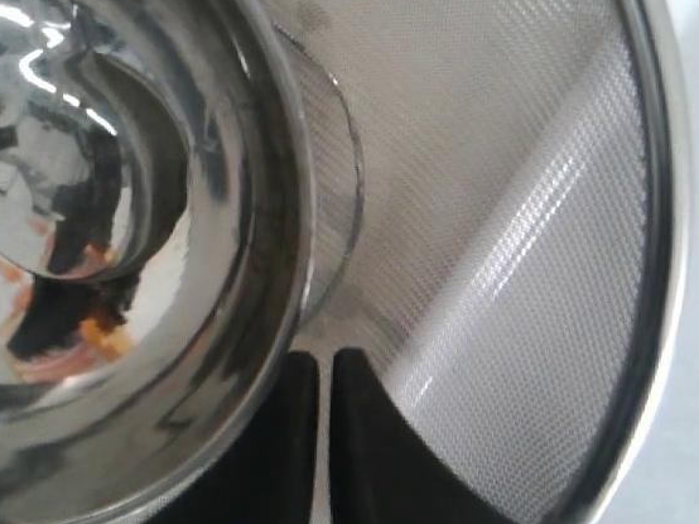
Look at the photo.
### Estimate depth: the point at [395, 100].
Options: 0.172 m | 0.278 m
0.172 m

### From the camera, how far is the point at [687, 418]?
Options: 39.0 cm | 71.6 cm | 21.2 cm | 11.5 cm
21.2 cm

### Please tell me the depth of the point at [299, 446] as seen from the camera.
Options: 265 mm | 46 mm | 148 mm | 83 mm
83 mm

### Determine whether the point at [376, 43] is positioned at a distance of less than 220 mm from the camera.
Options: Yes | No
Yes

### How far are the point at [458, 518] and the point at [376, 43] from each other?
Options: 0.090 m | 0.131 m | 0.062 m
0.131 m

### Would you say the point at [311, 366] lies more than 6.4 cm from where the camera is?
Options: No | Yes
Yes

